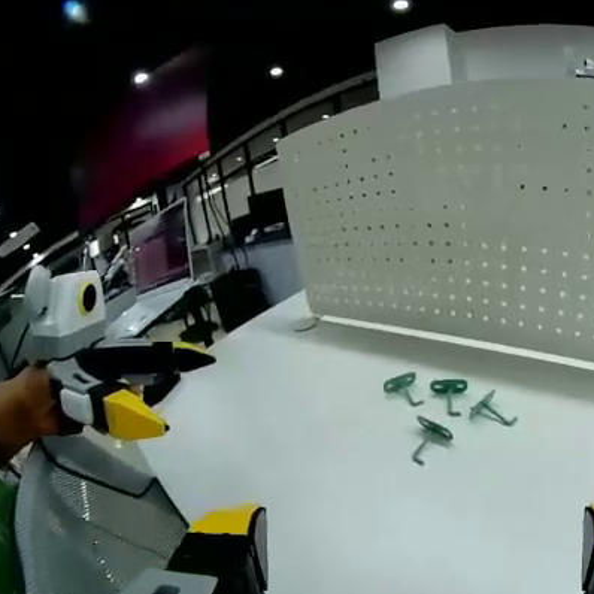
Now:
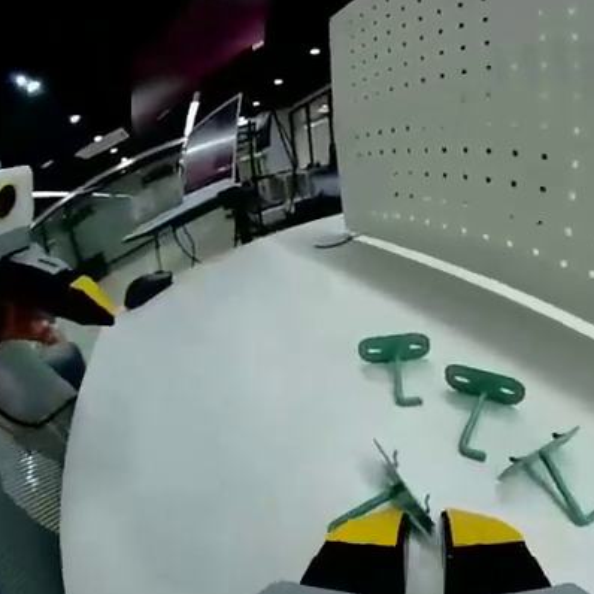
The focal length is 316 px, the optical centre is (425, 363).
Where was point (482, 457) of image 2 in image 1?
[459, 413]
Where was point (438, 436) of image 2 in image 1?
[436, 412]
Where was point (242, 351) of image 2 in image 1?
[304, 407]
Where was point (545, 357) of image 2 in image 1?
[471, 367]
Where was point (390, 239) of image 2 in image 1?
[353, 317]
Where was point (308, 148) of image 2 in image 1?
[204, 221]
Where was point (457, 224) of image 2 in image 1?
[402, 303]
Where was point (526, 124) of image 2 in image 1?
[437, 243]
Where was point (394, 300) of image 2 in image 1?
[379, 358]
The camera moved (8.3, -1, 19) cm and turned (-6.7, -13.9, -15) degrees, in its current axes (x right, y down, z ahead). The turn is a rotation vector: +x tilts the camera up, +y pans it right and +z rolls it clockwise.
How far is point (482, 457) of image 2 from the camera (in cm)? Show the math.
In image 1: (459, 413)
Lens distortion: small
Corrected for the turn = (459, 413) rotated by (6.7, 13.9, 15) degrees = (528, 395)
Shift in y = 395 - 457 = -62 px
Pixels from centre = 395 - 363 = 32 px
Depth = (focal length × move down - pixels from centre × move ahead) / shift = (316 × (-1) - 32 × 19) / (-62) = (-316 - 608) / (-62) = -924 / (-62) = 14.9 cm
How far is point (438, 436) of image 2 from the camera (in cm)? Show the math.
In image 1: (436, 412)
Lens distortion: small
Corrected for the turn = (436, 412) rotated by (6.7, 13.9, 15) degrees = (505, 387)
Shift in x = 505 - 438 = 67 px
Pixels from centre = 505 - 425 = 80 px
Depth = (focal length × move right - pixels from centre × move ahead) / shift = (316 × 8.3 - 80 × 19) / 67 = (2622.8 - 1520) / 67 = 1102.8 / 67 = 16.5 cm
